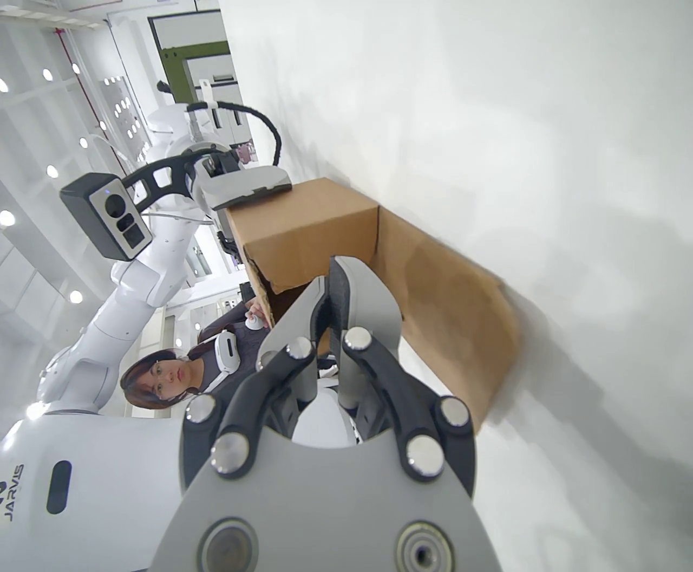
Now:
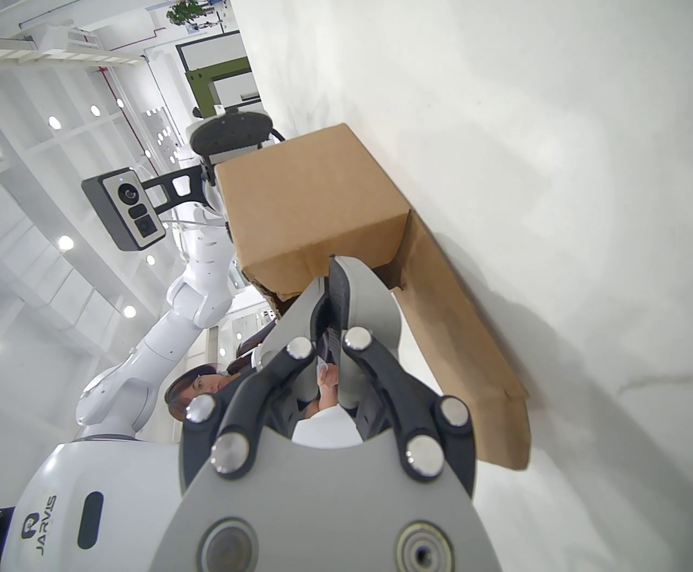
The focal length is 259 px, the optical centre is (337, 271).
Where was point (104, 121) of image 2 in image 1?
[56, 86]
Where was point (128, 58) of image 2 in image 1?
[88, 21]
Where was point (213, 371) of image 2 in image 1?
[173, 357]
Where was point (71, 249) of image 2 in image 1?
[12, 226]
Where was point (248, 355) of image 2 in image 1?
[210, 341]
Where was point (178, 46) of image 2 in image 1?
[150, 19]
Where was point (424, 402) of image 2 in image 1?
on the gripper
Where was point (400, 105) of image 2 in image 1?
[367, 122]
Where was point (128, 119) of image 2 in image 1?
[83, 87]
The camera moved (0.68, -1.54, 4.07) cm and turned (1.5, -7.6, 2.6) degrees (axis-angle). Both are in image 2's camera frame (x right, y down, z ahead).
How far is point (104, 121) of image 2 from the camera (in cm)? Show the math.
In image 1: (56, 86)
Lens distortion: too large to triangulate
Depth by eye ≈ 532.3 cm
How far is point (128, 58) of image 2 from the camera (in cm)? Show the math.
In image 1: (88, 21)
Lens distortion: too large to triangulate
Depth by eye ≈ 529.0 cm
